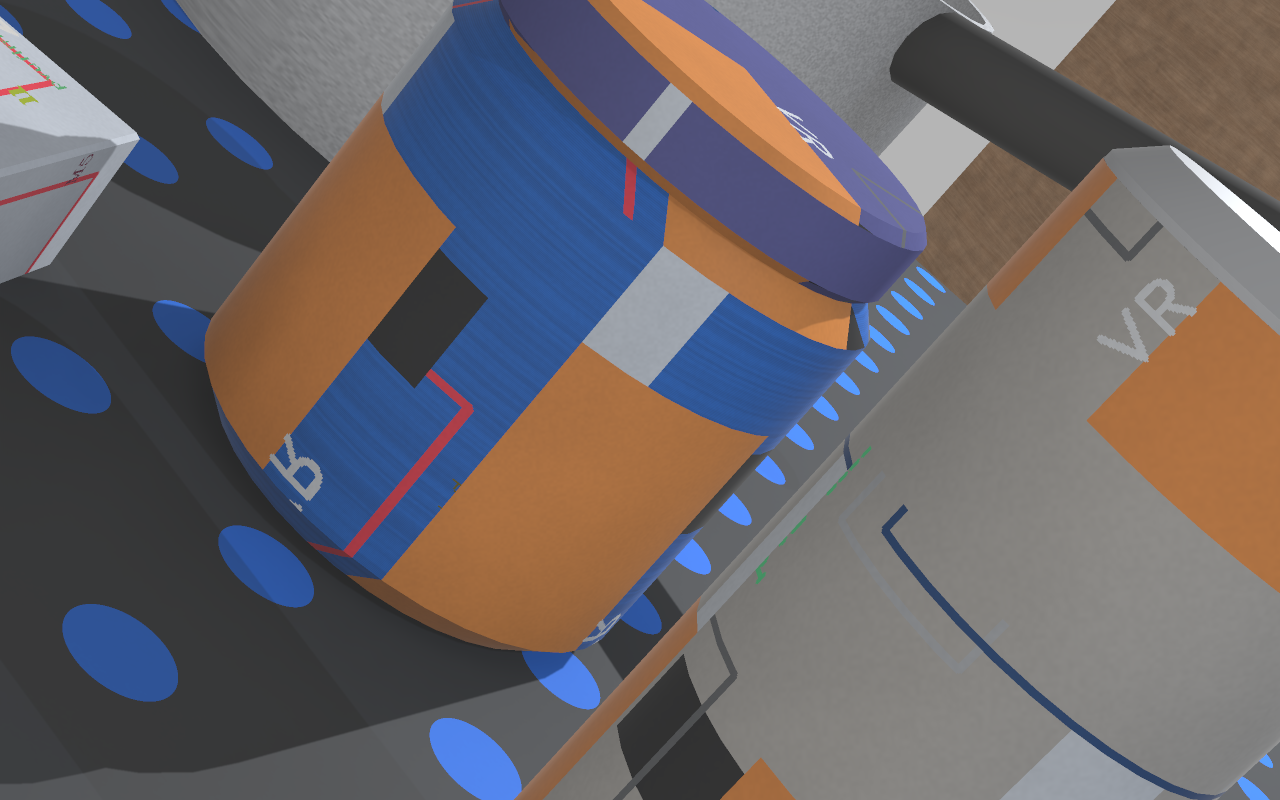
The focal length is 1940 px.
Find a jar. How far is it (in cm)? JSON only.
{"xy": [553, 310], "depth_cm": 28.3}
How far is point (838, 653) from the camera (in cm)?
18.8
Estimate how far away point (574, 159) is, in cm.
27.9
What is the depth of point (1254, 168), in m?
4.855
